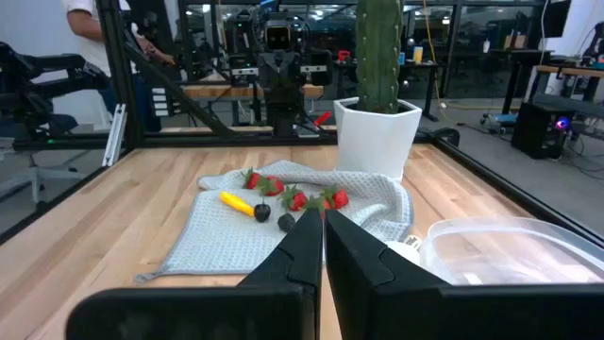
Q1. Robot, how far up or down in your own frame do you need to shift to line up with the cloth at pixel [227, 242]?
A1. Down 16.7 cm.

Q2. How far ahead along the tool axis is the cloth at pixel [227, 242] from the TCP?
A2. 23.5 cm.

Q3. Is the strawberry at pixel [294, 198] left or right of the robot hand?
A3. Left.

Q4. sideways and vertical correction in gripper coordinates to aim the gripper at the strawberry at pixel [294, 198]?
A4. Left 1.9 cm / down 14.4 cm.

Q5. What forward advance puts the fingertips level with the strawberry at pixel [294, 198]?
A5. 31.3 cm.

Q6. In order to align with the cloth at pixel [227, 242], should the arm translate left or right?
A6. Left.

